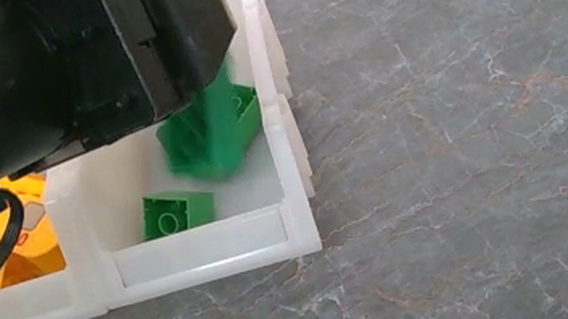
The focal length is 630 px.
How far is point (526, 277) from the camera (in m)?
0.303
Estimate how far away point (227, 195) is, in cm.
39.3
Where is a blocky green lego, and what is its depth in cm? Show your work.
Position in the image: (170, 211)
Edges: (144, 218), (212, 204)
Apparent span = √((212 − 144)² + (218 − 204)²) = 69 px
Real span ≈ 4.1 cm
Distance = focal length × real span ÷ apparent span = 630 × 4.1 ÷ 69 = 37.4 cm
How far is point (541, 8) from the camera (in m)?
0.411
